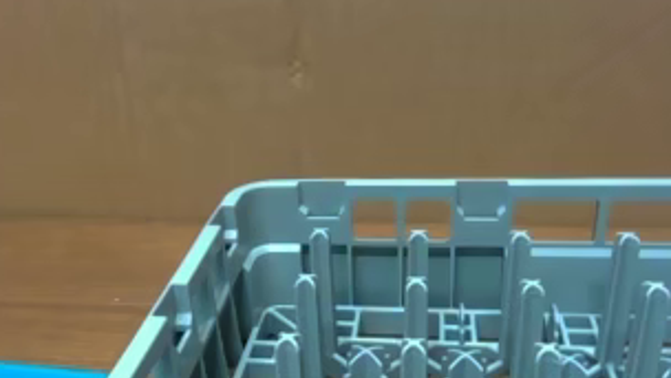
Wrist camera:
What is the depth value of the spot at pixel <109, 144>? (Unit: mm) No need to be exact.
649 mm.
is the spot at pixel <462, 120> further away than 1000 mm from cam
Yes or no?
No.
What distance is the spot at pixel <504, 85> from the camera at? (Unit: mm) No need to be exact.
579 mm.
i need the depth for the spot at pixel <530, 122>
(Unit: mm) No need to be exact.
586 mm.
